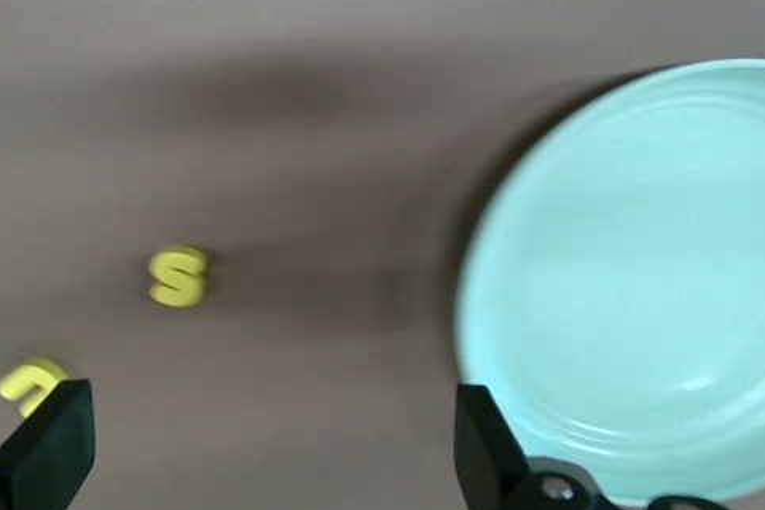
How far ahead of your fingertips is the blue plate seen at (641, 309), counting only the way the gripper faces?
0.106 m
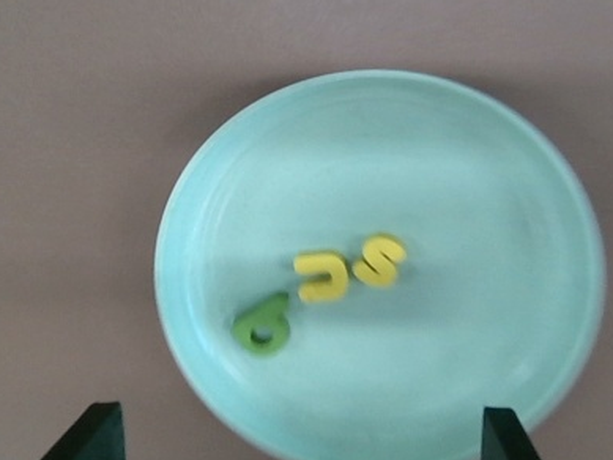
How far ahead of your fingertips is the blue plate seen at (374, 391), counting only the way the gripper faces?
0.140 m
